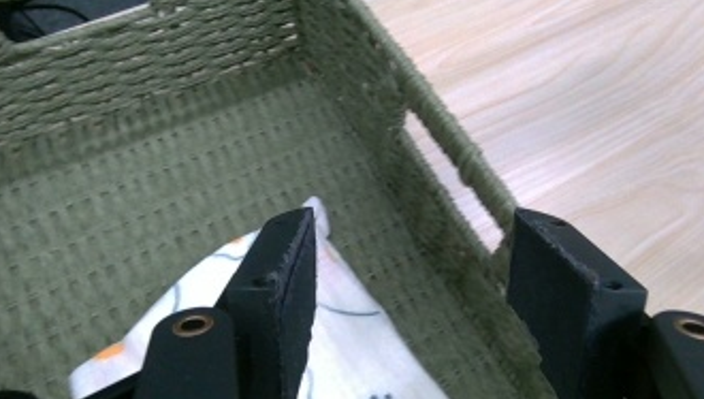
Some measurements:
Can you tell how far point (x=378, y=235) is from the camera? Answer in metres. 0.288
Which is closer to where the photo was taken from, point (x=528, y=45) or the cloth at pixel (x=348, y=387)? cloth at pixel (x=348, y=387)
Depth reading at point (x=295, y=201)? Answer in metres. 0.301
